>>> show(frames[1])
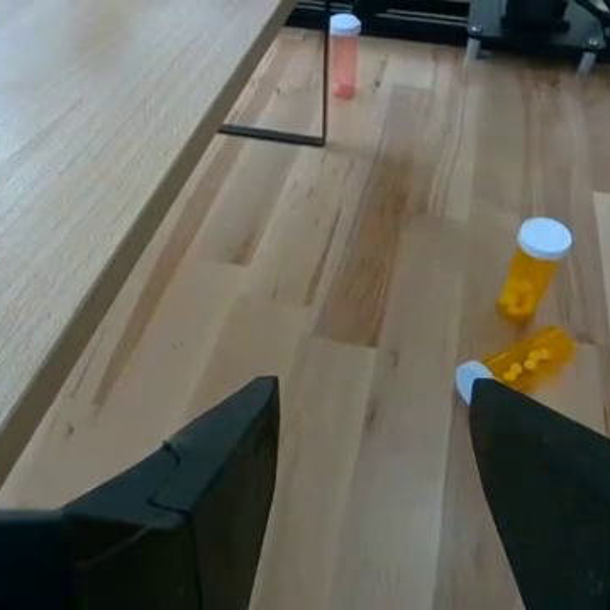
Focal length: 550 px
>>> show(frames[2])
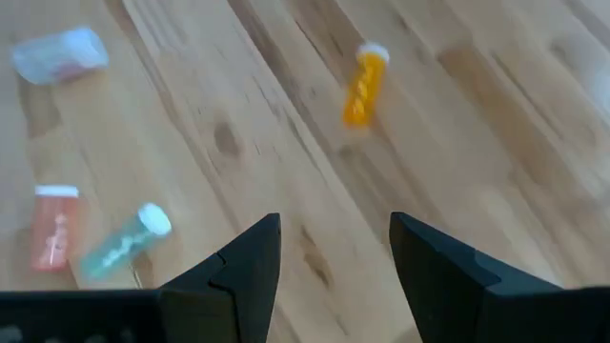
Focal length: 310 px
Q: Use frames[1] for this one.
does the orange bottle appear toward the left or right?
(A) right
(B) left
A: (A) right
